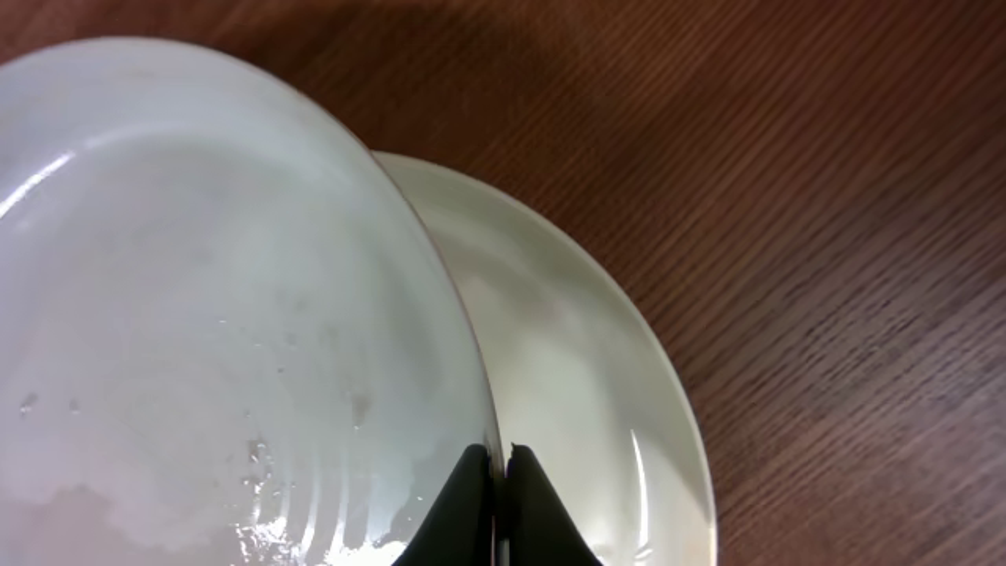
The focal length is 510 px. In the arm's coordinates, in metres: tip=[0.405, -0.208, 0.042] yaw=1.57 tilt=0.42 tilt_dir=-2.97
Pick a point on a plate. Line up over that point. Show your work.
Plate: pixel (588, 393)
Spot straight below the gripper: (512, 401)
Offset right in the picture ≈ 0.021 m
Offset up in the picture ≈ 0.003 m
Picture right, in the arm's axes = (cos(yaw), sin(yaw)) = (cos(1.57), sin(1.57)) = (0.001, 1.000)
Picture up, in the arm's axes = (-sin(yaw), cos(yaw)) = (-1.000, 0.001)
Move = offset right × picture right + offset up × picture up = 0.021 × (0.001, 1.000) + 0.003 × (-1.000, 0.001) = (-0.003, 0.021) m
Target = tip + move = (0.405, -0.208) + (-0.003, 0.021) = (0.402, -0.187) m
Distance to move = √((-0.003)² + 0.021²) = 0.021 m
Already lined up (within 0.02 m)? 0.021 ≥ 0.02, so no
